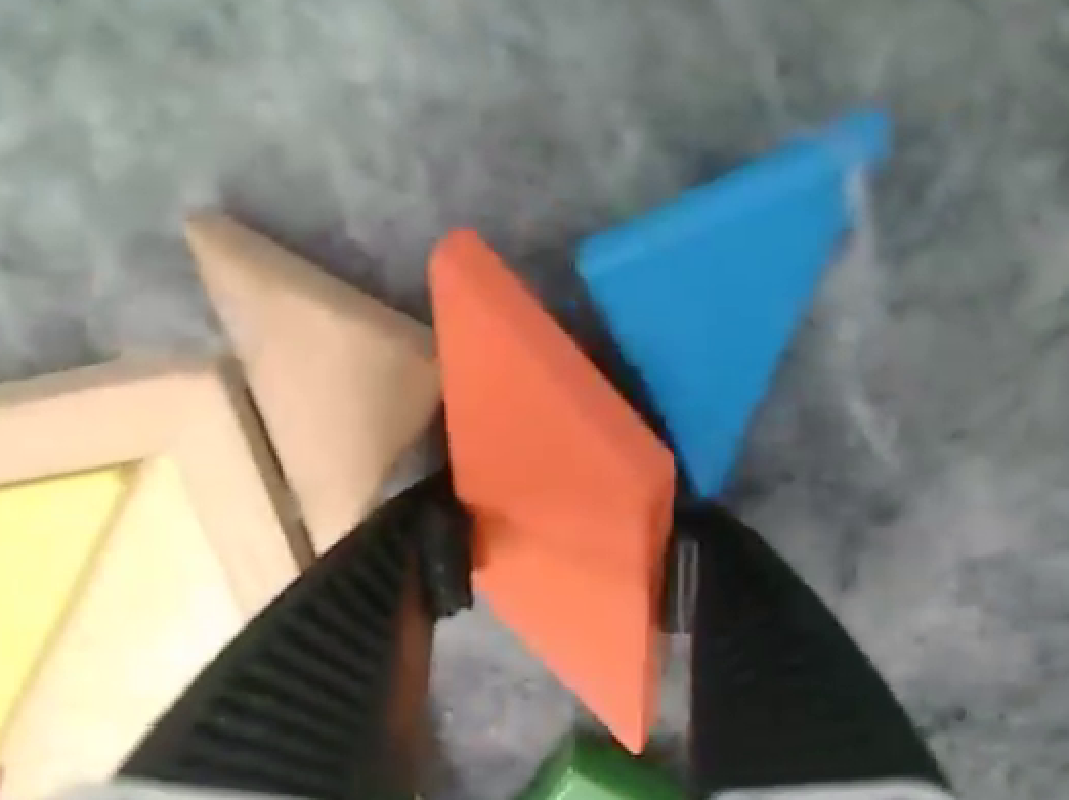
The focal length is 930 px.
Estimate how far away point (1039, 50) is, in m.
0.09
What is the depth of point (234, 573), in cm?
12.3
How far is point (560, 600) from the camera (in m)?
0.11
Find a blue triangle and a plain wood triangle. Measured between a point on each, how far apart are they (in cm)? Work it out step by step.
Blue triangle: at (730, 285), depth ≈ 9.9 cm
Plain wood triangle: at (320, 369), depth ≈ 10.7 cm
Offset across the image ≈ 4.7 cm
Depth offset = 10.7 − 9.9 = 0.8 cm
Total distance = √(offset across the image² + depth offset²) = √(4.7² + 0.8²) = 4.8 cm
